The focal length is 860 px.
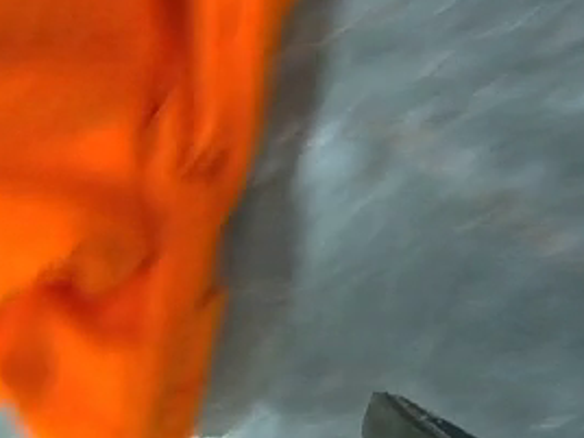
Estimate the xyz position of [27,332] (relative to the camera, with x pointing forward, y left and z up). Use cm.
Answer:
(16.1, 5.2, -2.2)

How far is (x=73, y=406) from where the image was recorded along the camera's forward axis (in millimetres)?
162

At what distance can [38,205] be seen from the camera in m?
0.149

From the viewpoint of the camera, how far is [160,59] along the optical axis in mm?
154

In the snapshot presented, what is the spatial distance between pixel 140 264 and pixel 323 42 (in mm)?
55

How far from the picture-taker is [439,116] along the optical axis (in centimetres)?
16.3

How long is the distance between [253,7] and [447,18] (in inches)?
1.40

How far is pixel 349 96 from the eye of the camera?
0.550 feet

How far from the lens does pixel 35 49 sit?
14.9 cm

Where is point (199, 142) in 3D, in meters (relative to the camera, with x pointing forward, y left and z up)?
(0.152, 0.017, 0.013)

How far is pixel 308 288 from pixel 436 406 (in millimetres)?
33

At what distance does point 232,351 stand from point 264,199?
0.033 meters

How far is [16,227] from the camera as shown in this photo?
0.149m

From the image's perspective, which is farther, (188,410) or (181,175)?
(188,410)

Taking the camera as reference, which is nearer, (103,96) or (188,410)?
(103,96)

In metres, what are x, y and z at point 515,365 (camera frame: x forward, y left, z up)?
(0.164, -0.040, -0.027)

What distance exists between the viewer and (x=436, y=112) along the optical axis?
163 millimetres

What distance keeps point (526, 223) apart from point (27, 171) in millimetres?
89

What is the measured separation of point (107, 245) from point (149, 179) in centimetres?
1.4

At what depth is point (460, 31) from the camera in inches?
6.34
